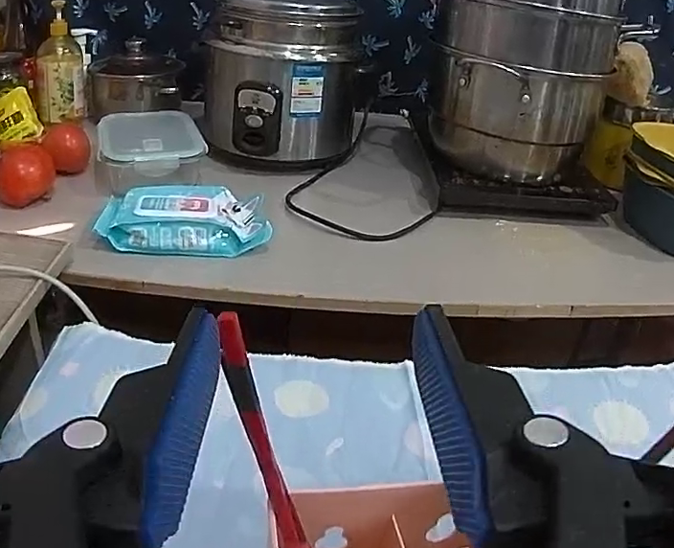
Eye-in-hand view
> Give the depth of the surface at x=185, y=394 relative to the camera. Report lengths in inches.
Roughly 3.8 inches from the viewpoint.
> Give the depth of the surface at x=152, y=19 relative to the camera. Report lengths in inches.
Roughly 40.7 inches from the viewpoint.
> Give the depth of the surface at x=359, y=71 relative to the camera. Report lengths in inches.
Roughly 34.4 inches from the viewpoint.
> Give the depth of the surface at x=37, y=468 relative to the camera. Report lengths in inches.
Roughly 2.8 inches from the viewpoint.
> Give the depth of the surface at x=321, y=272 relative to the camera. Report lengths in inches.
Roughly 25.7 inches from the viewpoint.
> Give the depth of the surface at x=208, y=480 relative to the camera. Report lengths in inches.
Roughly 16.3 inches from the viewpoint.
